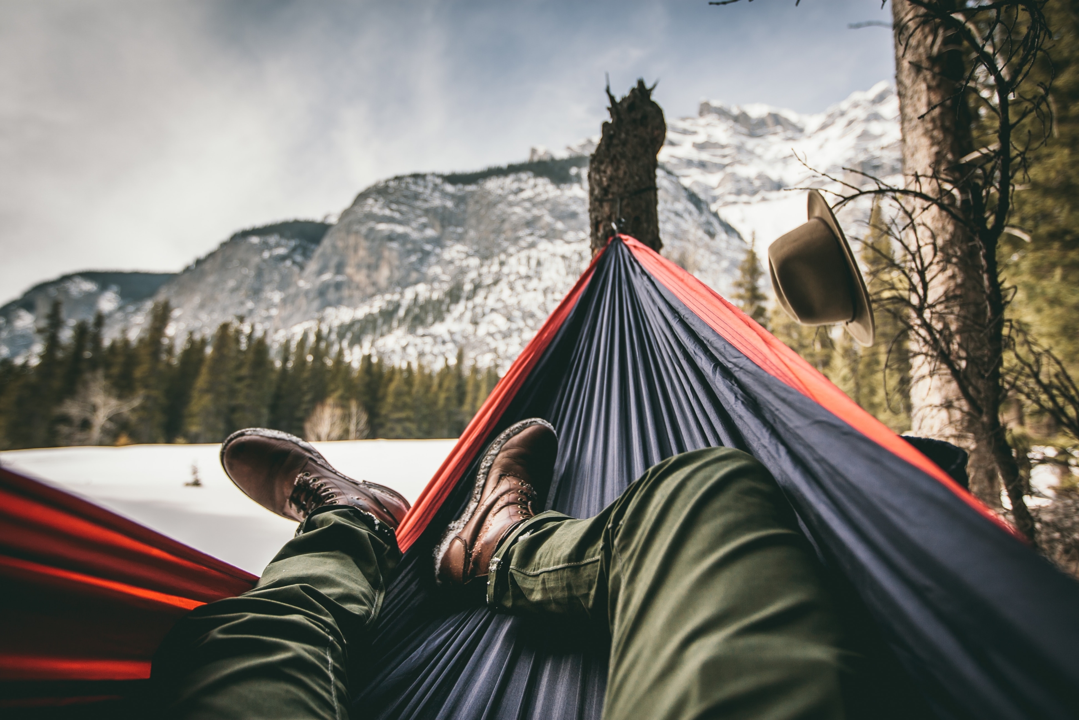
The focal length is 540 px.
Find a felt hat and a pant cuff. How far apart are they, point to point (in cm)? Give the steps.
Felt hat: pixel (820, 274), depth ≈ 95.3 cm
Pant cuff: pixel (504, 547), depth ≈ 85.6 cm
Offset in the image plane ≈ 71.7 cm
Depth offset = 95.3 - 85.6 = 9.7 cm
Distance = √(offset in the image plane² + depth offset²) = √(71.7² + 9.7²) = 72.4 cm
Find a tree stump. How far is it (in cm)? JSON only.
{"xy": [627, 171], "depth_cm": 178.2}
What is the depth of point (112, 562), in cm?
62.9
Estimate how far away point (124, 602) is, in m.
0.624
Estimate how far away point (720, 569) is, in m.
0.557
